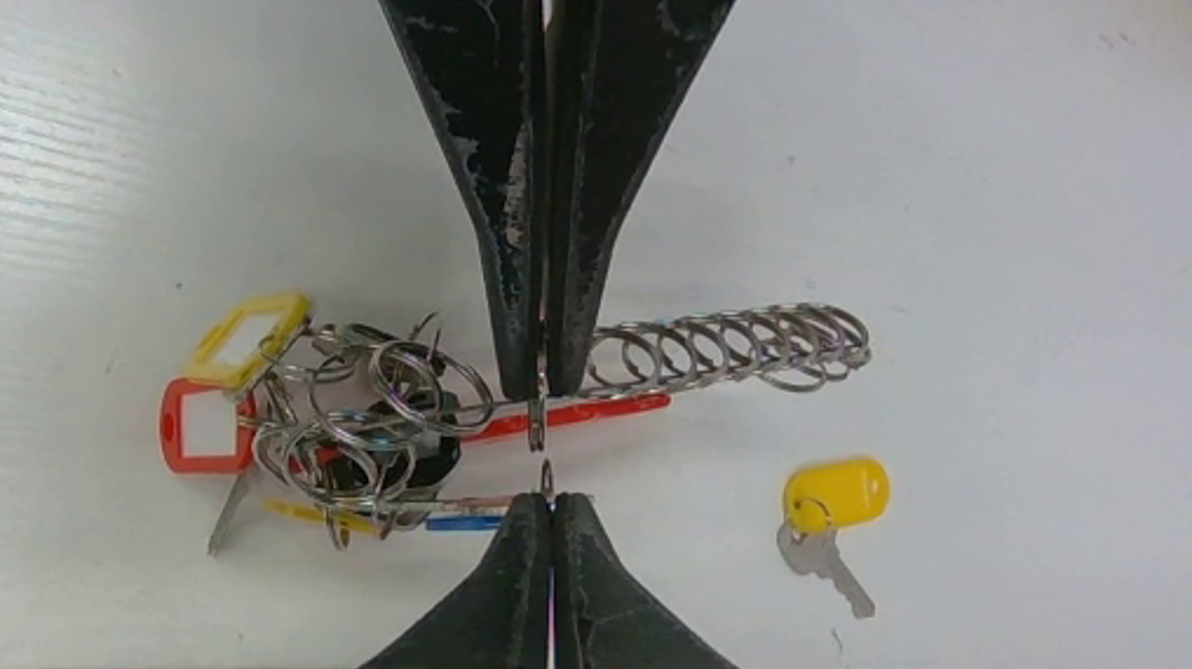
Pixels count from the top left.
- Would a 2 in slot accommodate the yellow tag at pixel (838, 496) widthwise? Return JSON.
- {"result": true}
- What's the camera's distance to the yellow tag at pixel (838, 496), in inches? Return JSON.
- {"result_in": 12.3}
